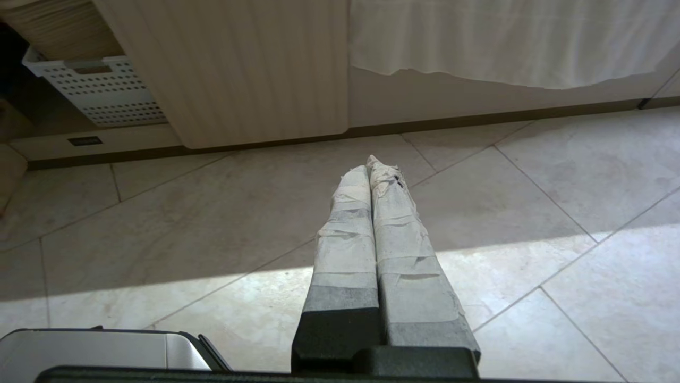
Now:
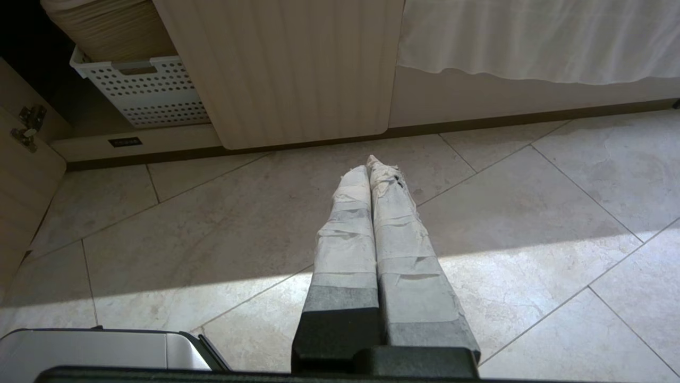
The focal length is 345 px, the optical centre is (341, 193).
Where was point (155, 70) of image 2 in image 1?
[110, 69]
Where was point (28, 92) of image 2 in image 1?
out of view
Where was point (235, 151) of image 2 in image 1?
[199, 151]
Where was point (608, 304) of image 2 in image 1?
[557, 304]
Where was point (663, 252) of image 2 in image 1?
[616, 253]
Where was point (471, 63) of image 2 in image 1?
[425, 64]
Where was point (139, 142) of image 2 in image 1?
[99, 142]
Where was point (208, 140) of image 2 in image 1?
[169, 140]
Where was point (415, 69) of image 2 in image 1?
[369, 69]
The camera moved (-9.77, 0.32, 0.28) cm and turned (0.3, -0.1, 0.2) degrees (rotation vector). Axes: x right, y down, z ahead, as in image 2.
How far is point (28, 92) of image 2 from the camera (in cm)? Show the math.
Match in image 1: out of view, so can't triangulate
Depth ≈ 77.4 cm
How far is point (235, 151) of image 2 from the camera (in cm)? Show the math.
Match in image 1: (199, 151)
Lens distortion: small
Without the rotation = (199, 151) rotated by (-0.3, 0.1, -0.2) degrees = (200, 153)
Parallax in x = 200 - 235 = -35 px
Pixels from centre = 200 - 341 = -141 px
Depth = (focal length × move right - pixels from centre × move ahead) / parallax = (345 × (-9.77) - (-141) × 0.28) / (-35) = (-3370.65 - (-39.48)) / (-35) = -3331.17 / (-35) = 95.2 cm
